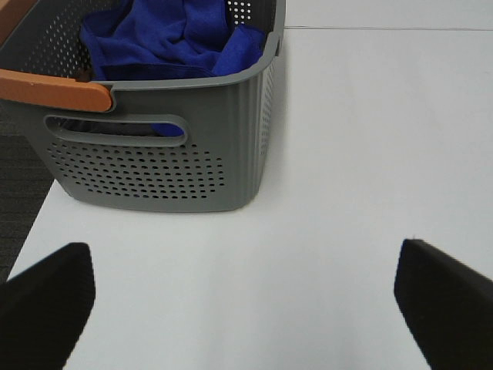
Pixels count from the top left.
> Of the left or right border of the picture, which does the grey perforated basket at pixel (154, 166) sit away from?
right
> If this photo were cropped to just its left half, would most of the grey perforated basket at pixel (154, 166) survive the crop?
yes
